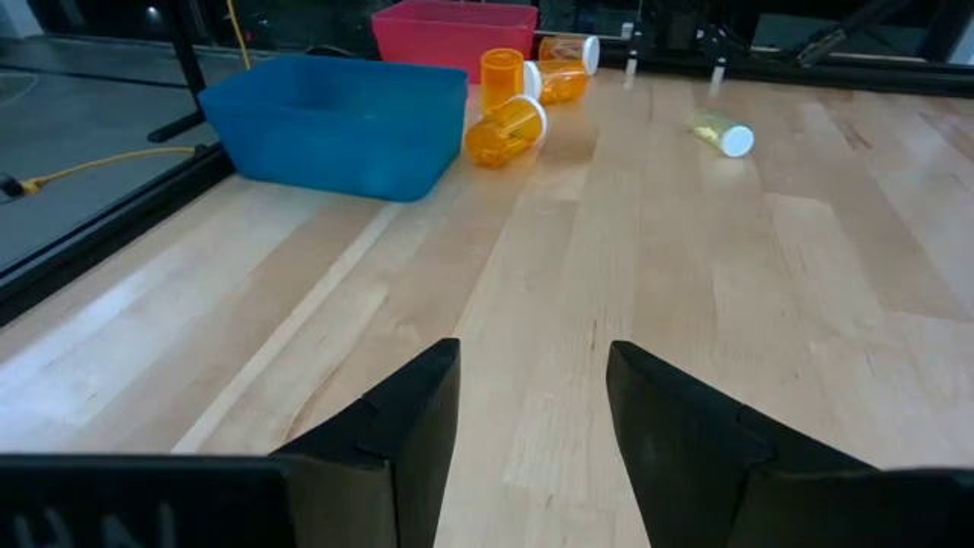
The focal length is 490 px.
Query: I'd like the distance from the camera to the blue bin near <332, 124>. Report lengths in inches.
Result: approximately 13.6 in
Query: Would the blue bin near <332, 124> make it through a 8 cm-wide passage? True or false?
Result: false
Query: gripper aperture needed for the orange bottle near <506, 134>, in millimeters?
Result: approximately 44 mm
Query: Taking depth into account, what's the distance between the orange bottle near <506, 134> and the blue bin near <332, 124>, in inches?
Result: approximately 5.7 in
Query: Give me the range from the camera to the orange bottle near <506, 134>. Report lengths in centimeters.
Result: approximately 41.7 cm
